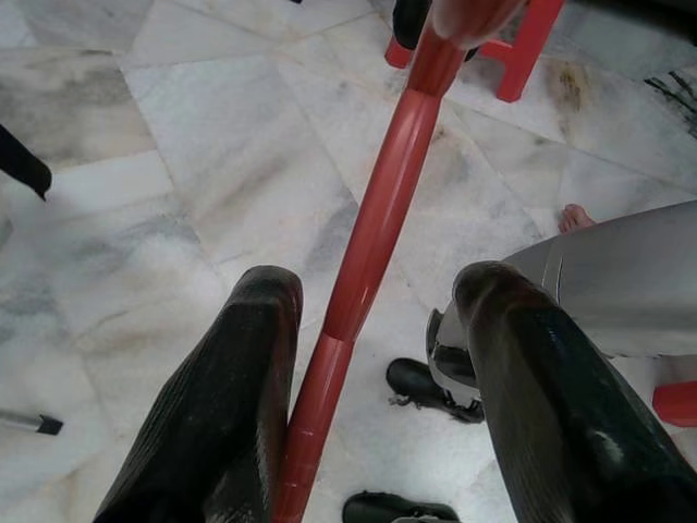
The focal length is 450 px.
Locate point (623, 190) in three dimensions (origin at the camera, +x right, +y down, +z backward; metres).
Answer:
(0.602, -0.151, -0.969)

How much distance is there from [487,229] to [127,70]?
85.7 centimetres

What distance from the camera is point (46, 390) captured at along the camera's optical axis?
72.5cm

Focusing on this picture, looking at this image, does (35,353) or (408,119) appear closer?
(408,119)

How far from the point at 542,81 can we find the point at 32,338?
120.7cm

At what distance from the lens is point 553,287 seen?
0.29 meters

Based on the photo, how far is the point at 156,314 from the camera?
2.570ft

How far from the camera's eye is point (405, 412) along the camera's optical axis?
0.75m

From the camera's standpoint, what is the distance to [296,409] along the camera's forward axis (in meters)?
0.09

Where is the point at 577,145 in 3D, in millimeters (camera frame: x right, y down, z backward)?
(515, -258, -998)

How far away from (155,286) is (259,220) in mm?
228

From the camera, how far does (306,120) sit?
959mm

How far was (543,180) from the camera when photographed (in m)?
0.95

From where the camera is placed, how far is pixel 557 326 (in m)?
0.07

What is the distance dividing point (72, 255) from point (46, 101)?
37.0 centimetres

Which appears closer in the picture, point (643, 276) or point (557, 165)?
point (643, 276)

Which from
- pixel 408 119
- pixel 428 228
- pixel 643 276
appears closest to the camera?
pixel 408 119

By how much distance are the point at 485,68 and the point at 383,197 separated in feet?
3.61

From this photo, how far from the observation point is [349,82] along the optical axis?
3.309 feet

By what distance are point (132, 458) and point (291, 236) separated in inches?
31.72

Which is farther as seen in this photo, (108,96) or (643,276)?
(108,96)

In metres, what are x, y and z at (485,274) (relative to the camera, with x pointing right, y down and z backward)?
(0.028, 0.003, -0.093)

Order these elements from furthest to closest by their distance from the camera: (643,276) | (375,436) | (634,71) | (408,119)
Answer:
(634,71), (375,436), (643,276), (408,119)
